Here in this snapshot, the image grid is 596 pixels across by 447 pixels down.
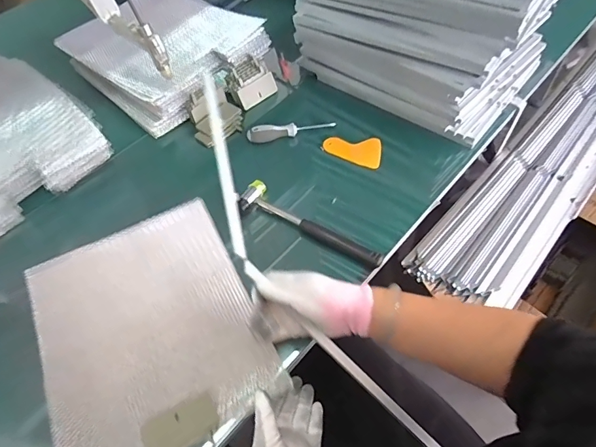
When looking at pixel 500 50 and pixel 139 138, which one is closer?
pixel 500 50

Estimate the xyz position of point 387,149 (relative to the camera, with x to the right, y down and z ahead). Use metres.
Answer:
(0.179, -0.148, 0.820)

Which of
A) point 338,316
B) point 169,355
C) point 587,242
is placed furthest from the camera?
point 587,242

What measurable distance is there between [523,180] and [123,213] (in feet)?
2.621

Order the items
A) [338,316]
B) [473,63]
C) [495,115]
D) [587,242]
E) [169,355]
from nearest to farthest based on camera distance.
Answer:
[338,316], [169,355], [473,63], [495,115], [587,242]

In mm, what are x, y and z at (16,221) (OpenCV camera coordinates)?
(-456, -3, 651)

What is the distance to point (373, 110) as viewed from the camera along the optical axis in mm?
797

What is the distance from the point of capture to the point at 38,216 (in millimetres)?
706

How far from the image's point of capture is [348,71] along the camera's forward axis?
2.466ft

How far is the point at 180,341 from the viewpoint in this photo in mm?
536

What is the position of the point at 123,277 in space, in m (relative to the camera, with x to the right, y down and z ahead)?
(-0.254, 0.079, 0.585)

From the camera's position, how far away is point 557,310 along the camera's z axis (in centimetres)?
114.2

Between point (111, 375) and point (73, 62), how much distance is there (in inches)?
26.08

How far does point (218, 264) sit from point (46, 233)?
356mm

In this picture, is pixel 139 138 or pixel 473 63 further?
pixel 139 138

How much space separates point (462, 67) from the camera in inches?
23.72

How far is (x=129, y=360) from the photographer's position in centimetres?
51.4

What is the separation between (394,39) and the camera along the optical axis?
63.9 cm

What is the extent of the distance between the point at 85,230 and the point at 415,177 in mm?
637

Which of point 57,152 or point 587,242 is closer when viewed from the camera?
point 57,152

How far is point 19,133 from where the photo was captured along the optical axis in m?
0.615

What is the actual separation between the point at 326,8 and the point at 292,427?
0.630 m

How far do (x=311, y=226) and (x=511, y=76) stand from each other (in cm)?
45.5
